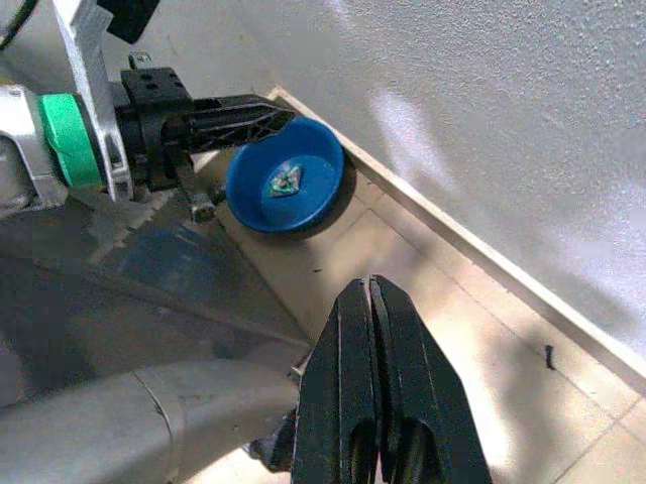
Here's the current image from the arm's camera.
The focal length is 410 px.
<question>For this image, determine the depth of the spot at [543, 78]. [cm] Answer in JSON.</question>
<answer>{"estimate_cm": 28.9}</answer>
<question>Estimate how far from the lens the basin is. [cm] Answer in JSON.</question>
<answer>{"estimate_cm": 100.3}</answer>
